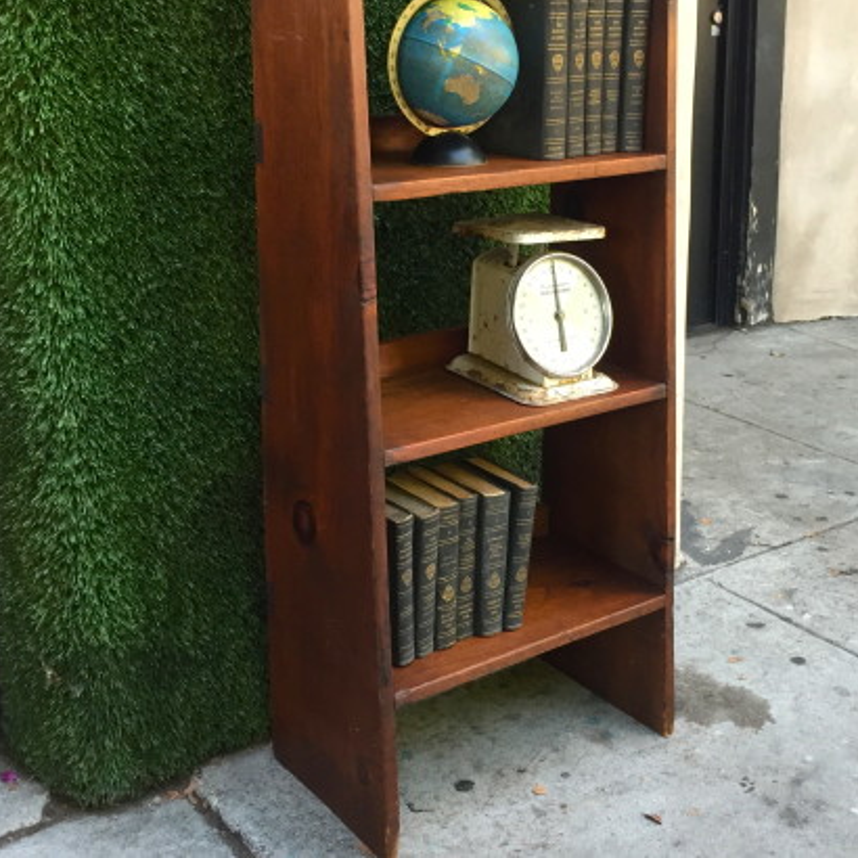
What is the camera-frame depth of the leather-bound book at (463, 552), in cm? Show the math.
Edges: (421, 465), (468, 637)
Real size across the line of sight ≈ 31.6 cm
Size in the image = √((468 − 421)² + (637 − 465)²) = 178 px
Focal length ≈ 1310 px
Depth = focal length × real size ÷ size in the image = 1310 × 31.6 ÷ 178 = 232.6 cm
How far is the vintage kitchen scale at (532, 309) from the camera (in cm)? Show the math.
Edges: (532, 214), (532, 407)
Real size across the line of sight ≈ 33.8 cm
Size in the image = 407 − 214 = 193 px
Depth = focal length × real size ÷ size in the image = 1310 × 33.8 ÷ 193 = 229.4 cm
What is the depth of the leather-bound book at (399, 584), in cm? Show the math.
Edges: (398, 507), (406, 665)
Real size across the line of sight ≈ 26.6 cm
Size in the image = √((406 − 398)² + (665 − 507)²) = 158 px
Depth = focal length × real size ÷ size in the image = 1310 × 26.6 ÷ 158 = 220.5 cm
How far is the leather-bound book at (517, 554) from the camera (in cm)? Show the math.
Edges: (479, 457), (518, 627)
Real size across the line of sight ≈ 31.6 cm
Size in the image = √((518 − 479)² + (627 − 457)²) = 174 px
Depth = focal length × real size ÷ size in the image = 1310 × 31.6 ÷ 174 = 237.9 cm
